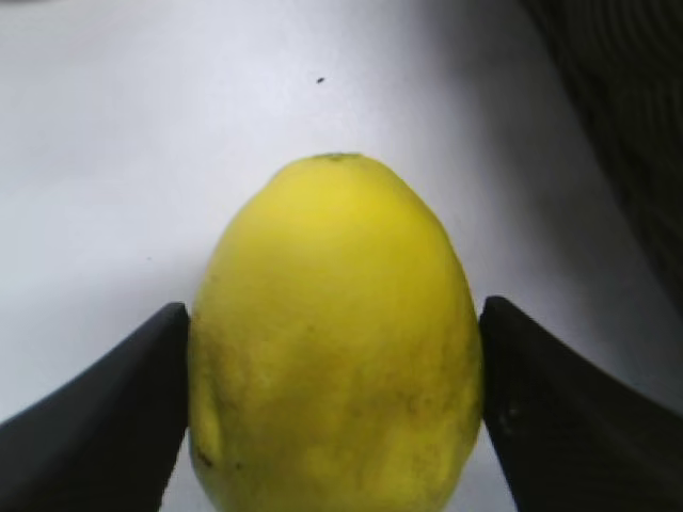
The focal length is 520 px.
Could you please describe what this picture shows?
A rounded yellow object that looks like a fruit sits between two dark gripper fingers above a pale surface, with a dark area along the right side.
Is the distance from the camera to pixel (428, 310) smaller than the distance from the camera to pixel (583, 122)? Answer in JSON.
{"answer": true}
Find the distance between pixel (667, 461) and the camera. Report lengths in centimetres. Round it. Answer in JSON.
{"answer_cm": 6}
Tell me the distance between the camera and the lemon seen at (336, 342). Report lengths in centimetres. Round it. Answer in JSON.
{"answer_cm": 8}
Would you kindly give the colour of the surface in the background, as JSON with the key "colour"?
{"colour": "white"}
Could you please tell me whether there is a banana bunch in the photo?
No, there isn't.
